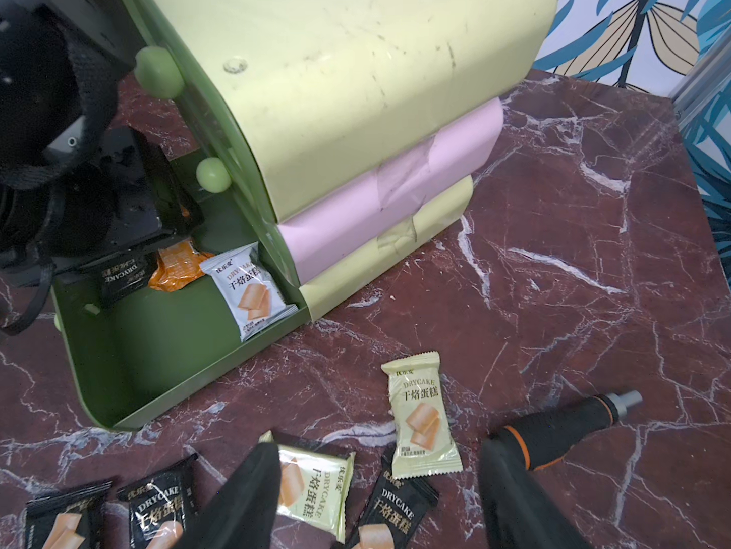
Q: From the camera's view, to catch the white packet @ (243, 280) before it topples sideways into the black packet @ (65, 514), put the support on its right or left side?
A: left
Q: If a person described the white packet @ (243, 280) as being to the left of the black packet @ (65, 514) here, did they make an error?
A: yes
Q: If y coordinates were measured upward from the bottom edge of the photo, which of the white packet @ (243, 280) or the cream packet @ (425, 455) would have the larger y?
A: the white packet
